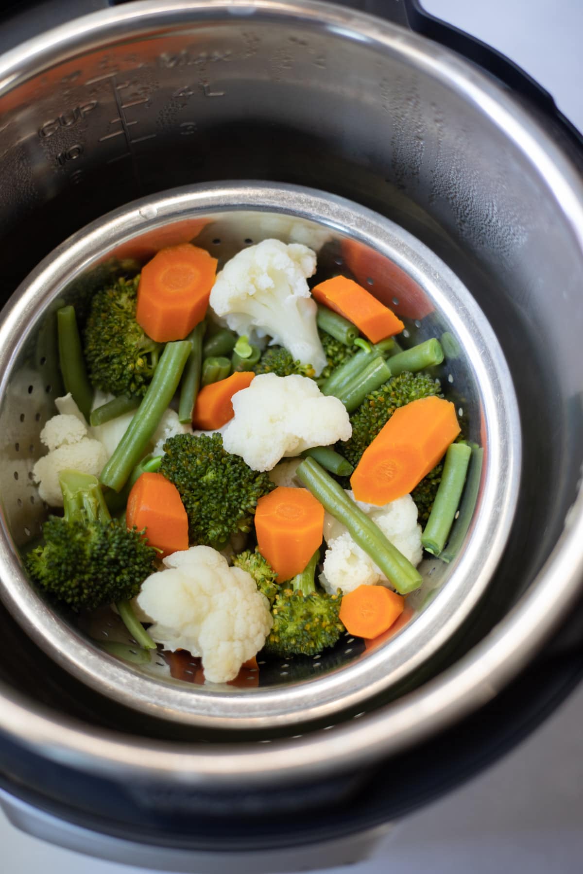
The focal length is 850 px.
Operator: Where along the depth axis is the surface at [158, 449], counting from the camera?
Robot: Depth: 0.335 m.
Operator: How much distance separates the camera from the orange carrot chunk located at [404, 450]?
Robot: 0.310 m or so.
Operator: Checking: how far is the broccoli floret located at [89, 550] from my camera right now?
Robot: I'd say 0.296 m.
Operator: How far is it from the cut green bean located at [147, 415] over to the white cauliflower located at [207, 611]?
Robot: It's about 0.081 m.
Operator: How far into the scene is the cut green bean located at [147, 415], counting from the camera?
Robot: It's about 0.332 m away.
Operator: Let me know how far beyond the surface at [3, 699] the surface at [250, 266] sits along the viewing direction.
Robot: The surface at [250, 266] is 0.085 m farther back.
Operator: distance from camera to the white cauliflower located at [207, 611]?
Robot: That's 0.299 m.
